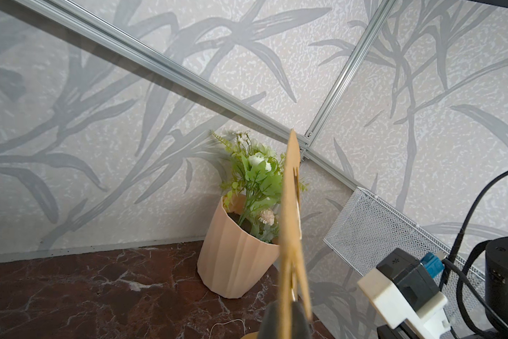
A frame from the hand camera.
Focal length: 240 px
Distance from the fingertips to the potted plant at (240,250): 44.9 cm.
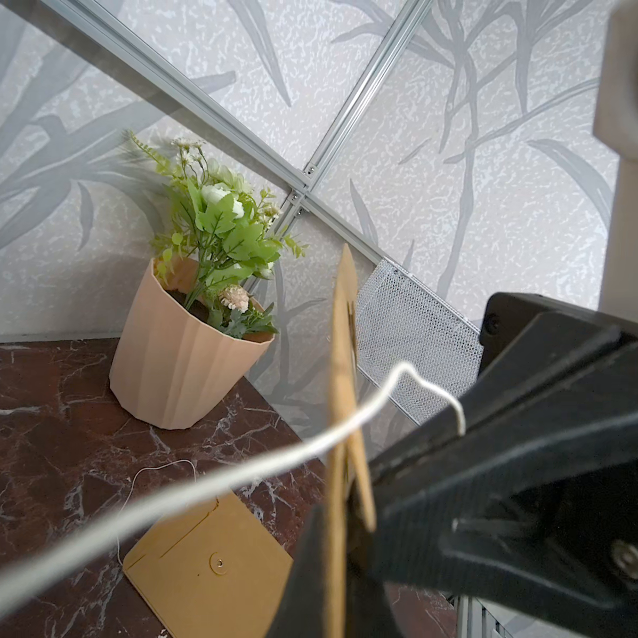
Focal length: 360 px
Distance from the fingertips to the flower pot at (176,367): 42.6 cm.
